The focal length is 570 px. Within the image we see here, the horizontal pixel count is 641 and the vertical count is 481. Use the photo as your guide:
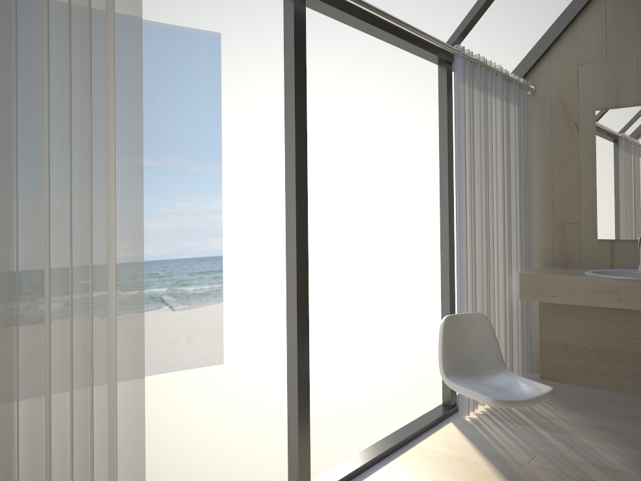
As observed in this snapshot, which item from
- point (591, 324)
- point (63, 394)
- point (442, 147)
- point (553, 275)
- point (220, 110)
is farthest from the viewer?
point (220, 110)

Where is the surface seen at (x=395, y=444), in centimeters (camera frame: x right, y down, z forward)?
(36, 99, 287)

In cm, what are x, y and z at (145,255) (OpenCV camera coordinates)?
(-385, 32, 1264)

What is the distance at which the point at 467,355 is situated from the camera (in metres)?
2.81

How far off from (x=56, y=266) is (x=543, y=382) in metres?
3.51

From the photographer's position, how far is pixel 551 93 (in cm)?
406

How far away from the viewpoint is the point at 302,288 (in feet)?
7.57

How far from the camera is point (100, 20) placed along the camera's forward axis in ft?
4.81

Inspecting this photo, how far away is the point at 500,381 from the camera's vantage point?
271cm

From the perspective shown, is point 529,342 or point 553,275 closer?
point 553,275

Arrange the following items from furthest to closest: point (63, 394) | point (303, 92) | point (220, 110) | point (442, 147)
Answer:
1. point (220, 110)
2. point (442, 147)
3. point (303, 92)
4. point (63, 394)

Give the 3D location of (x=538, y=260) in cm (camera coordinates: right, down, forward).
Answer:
(157, 14, 418)

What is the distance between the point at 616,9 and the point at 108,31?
3.57 meters

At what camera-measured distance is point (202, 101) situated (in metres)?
13.2

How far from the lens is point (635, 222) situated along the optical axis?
3763 millimetres

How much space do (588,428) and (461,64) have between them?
2100mm

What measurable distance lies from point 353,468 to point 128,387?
4.52 ft

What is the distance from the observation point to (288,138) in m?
2.27

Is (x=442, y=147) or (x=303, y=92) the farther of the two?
(x=442, y=147)

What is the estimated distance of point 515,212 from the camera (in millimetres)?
3851

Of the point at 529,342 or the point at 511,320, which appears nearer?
the point at 511,320

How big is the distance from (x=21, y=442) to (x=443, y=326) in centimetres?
189

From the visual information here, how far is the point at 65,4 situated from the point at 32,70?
0.62 ft
